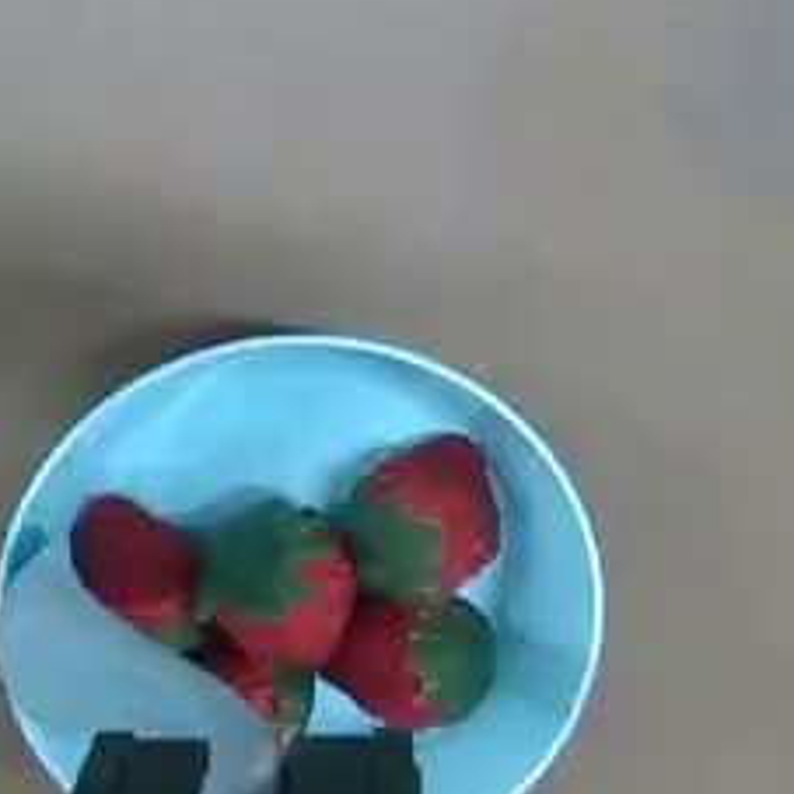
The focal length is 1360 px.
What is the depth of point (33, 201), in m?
0.29
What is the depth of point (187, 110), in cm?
28.5
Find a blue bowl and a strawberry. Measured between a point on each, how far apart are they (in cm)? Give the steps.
Blue bowl: pixel (278, 414), depth: about 29.2 cm
Strawberry: pixel (417, 522), depth: about 27.4 cm
Gap in the image plane: about 3.6 cm
Depth gap = 29.2 - 27.4 = 1.8 cm
Straight-line distance = sqrt(gap in the image plane^2 + depth gap^2) = sqrt(3.6^2 + 1.8^2) = 4.0 cm
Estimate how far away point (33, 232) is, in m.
0.29
